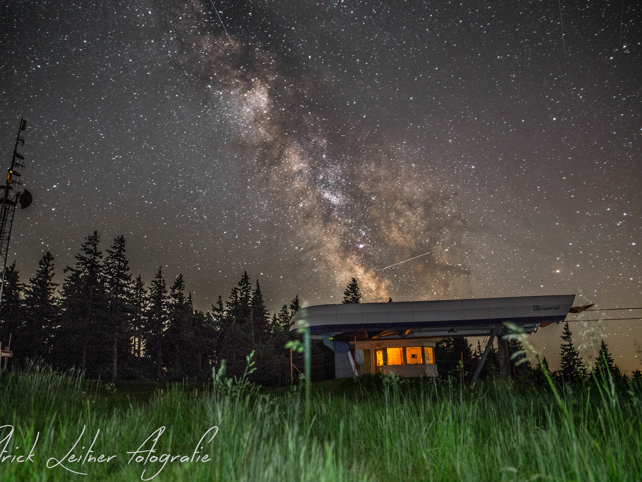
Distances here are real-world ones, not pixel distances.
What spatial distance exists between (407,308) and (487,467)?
1569cm

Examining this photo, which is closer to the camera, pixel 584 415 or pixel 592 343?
pixel 592 343

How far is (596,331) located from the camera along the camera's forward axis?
2.52m

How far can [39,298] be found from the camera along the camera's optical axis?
47547 mm

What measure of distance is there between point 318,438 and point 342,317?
561 inches

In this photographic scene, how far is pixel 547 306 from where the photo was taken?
1678 centimetres

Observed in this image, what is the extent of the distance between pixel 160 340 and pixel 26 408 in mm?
50090

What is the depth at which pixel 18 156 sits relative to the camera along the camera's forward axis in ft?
77.1

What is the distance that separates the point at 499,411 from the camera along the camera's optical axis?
5212mm

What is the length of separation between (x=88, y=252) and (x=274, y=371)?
84.1ft

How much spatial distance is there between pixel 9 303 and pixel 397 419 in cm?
5963

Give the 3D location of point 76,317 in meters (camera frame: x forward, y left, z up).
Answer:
(40.57, 25.95, -8.25)

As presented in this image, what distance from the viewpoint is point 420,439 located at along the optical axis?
133 inches

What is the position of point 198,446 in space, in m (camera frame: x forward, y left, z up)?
(3.55, 1.14, -1.93)

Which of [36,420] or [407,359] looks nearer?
[36,420]

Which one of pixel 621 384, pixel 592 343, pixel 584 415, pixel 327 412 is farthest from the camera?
pixel 621 384

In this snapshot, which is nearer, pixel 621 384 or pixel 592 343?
pixel 592 343

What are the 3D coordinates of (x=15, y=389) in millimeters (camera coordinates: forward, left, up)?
(6499, 5189, -2542)

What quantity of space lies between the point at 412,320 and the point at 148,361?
4724 cm

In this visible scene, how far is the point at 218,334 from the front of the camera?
53.5 meters

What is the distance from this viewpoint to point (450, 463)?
9.79 feet

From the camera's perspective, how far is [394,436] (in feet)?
12.5

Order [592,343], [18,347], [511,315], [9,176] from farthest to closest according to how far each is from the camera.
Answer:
1. [18,347]
2. [9,176]
3. [511,315]
4. [592,343]
